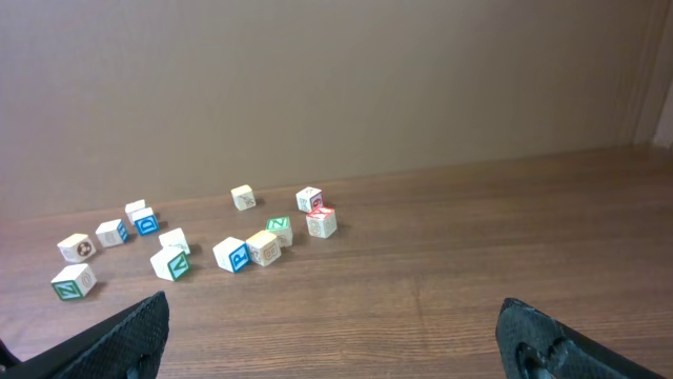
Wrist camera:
Is the green-faced cube at (x=169, y=261) on the left or right of the gripper as seen in the photo?
Options: right | left
Answer: left
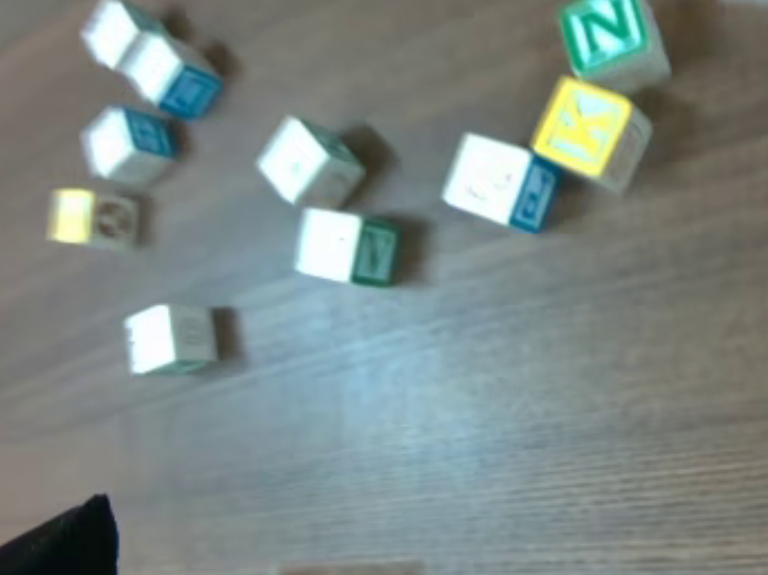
Is the green-faced cube at (x=611, y=30) on the left or right of the gripper as seen in the photo?
Options: right | left
Answer: right
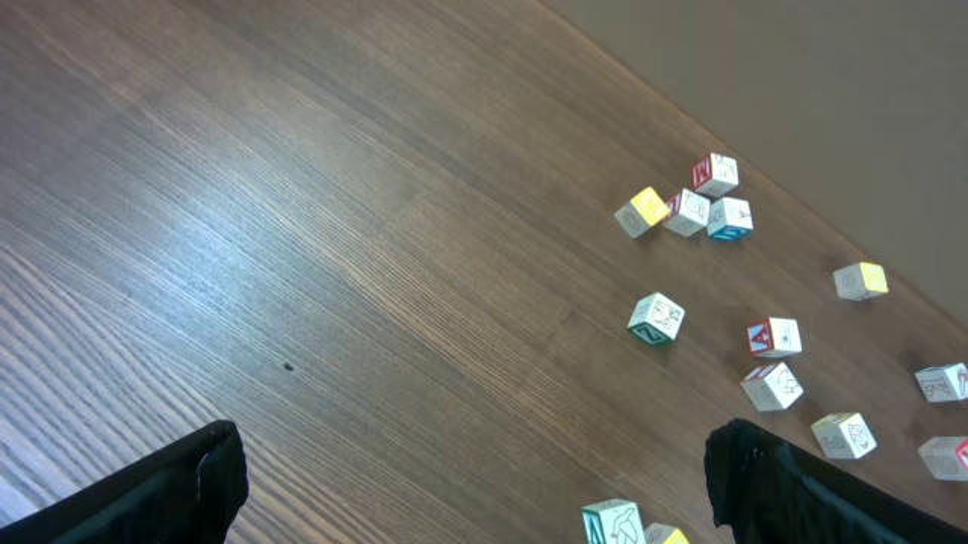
Is the pale wooden cube at (x=772, y=386) on the left or right of the gripper as seen in the photo?
Options: left | right
Answer: right
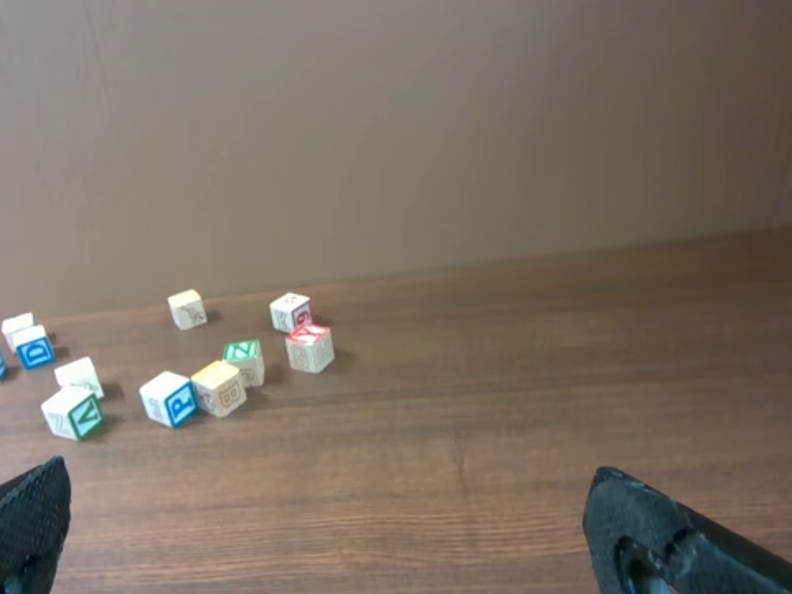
Is the white cube at (x=165, y=393) on the left or right of the gripper as seen in the photo?
Options: right | left
Answer: left
